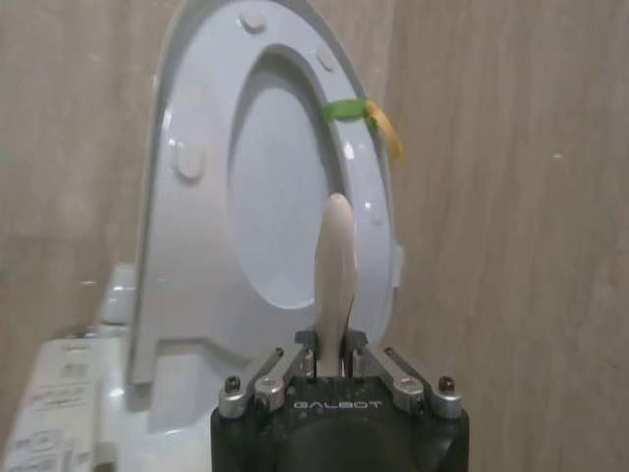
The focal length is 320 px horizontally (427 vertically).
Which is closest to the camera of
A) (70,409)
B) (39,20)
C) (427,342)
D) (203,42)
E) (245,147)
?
(70,409)

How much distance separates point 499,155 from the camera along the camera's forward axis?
72.1 centimetres

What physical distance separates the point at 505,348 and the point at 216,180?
640mm

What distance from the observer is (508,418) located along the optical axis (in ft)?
2.160

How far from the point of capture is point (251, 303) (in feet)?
1.341

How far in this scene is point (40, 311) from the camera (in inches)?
22.85

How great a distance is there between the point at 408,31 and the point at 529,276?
65.3cm

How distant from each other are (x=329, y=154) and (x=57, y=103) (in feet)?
1.668

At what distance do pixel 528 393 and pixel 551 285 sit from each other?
6.67 inches

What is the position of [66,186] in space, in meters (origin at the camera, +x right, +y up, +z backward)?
(-0.472, 0.076, -0.597)

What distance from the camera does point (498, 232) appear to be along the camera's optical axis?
70.8 centimetres

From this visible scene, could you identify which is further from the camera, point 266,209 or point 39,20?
point 39,20

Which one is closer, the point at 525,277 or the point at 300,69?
the point at 300,69

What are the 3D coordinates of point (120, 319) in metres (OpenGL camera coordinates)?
(-0.305, -0.092, -0.493)

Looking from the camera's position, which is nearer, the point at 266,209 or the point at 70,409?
the point at 70,409

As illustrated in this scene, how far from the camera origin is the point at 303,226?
53.8 cm

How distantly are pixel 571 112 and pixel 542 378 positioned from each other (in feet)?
1.294

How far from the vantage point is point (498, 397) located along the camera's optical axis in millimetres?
678

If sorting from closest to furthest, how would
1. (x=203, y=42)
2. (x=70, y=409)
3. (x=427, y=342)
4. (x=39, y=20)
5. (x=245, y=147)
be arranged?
(x=70, y=409) < (x=203, y=42) < (x=245, y=147) < (x=39, y=20) < (x=427, y=342)

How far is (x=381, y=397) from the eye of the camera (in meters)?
0.127

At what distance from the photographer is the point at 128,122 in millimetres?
649

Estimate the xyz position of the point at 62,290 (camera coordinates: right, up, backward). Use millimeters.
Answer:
(-481, -72, -599)

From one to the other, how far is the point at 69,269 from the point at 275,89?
0.469 metres
